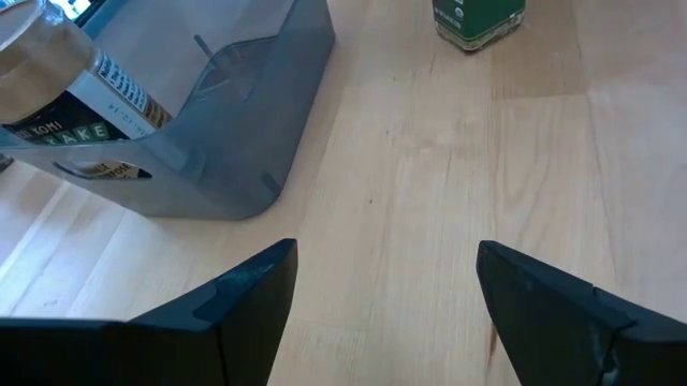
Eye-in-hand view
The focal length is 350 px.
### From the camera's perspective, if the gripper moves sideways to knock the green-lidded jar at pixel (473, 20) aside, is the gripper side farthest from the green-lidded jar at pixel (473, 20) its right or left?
left

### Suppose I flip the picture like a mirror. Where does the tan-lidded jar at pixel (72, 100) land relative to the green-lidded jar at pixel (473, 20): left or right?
right

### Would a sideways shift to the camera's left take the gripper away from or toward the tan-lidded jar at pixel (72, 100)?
toward

